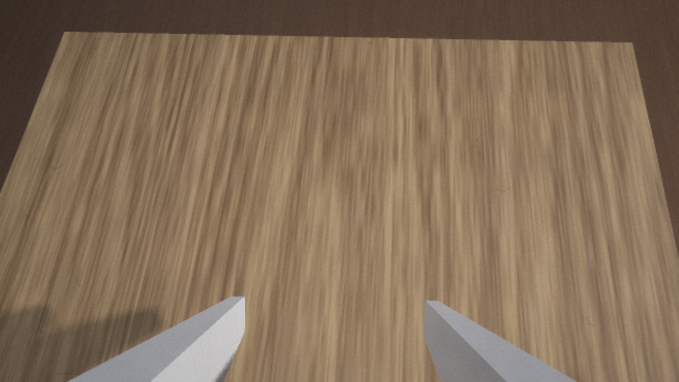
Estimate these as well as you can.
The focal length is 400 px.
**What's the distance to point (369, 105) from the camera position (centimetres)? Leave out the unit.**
33.1

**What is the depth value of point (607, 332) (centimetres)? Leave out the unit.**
26.0

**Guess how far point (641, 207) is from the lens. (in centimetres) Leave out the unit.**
28.8

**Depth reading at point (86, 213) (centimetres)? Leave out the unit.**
31.3

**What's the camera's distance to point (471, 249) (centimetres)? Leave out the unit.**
28.5

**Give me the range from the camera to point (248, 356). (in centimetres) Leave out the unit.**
26.9

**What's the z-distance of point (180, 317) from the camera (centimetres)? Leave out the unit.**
28.1

